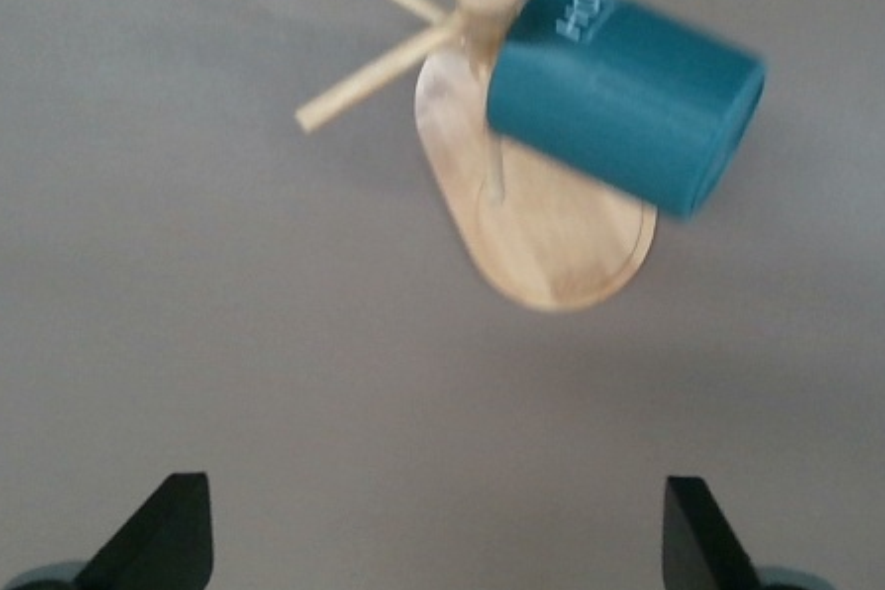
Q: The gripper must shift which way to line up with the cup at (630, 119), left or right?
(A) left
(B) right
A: B
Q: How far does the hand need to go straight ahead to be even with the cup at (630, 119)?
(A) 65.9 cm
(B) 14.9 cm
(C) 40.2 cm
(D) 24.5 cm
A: B
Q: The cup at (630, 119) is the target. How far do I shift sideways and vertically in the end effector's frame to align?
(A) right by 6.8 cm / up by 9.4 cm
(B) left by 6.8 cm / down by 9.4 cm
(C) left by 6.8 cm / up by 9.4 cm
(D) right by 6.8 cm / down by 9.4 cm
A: A
